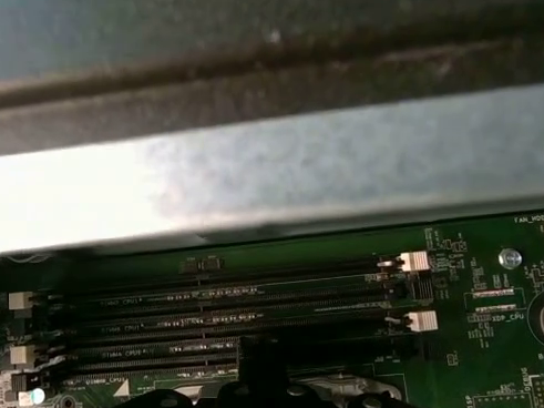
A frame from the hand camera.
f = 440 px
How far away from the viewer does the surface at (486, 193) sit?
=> 2.8 cm
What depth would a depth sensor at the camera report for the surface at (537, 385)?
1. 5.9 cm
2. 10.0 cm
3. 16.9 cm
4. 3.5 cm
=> 3
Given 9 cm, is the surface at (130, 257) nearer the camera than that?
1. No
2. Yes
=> 1
